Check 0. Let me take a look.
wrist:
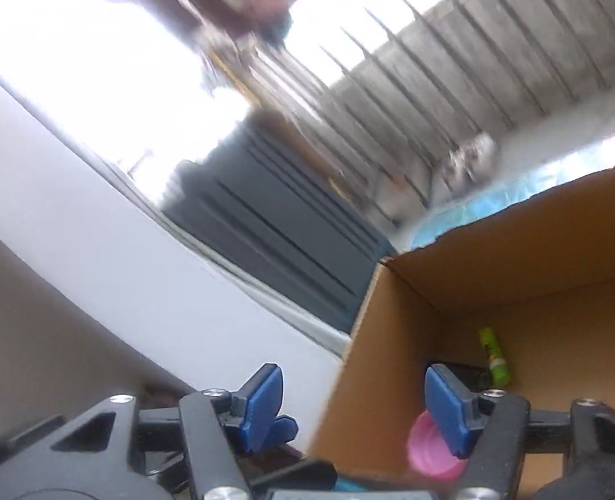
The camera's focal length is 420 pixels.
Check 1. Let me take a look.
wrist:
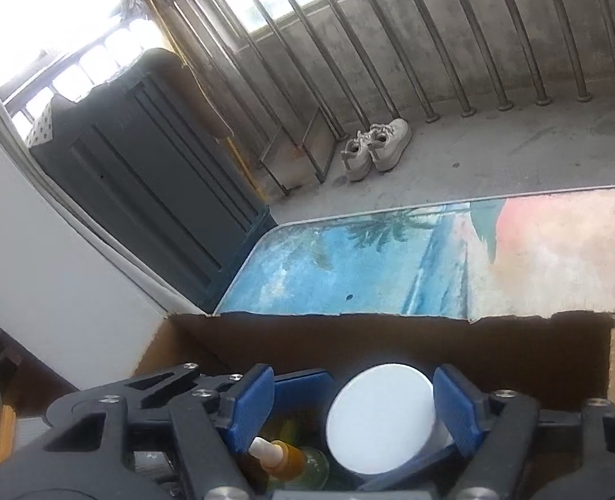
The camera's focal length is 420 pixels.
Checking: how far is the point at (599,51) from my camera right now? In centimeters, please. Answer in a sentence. The scene depth at the point at (599,51) is 104.3 centimeters.
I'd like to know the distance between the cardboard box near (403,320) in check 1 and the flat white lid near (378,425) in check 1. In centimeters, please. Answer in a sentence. In the real scene, the cardboard box near (403,320) in check 1 and the flat white lid near (378,425) in check 1 are separated by 5.0 centimeters, point to point.
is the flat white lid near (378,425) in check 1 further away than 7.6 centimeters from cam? Yes
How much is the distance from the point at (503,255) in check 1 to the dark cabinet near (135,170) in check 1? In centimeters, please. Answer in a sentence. A straight line from the point at (503,255) in check 1 to the dark cabinet near (135,170) in check 1 would be 106.7 centimeters long.
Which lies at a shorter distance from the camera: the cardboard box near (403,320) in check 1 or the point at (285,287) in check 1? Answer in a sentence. Out of the cardboard box near (403,320) in check 1 and the point at (285,287) in check 1, closest to the camera is the cardboard box near (403,320) in check 1.
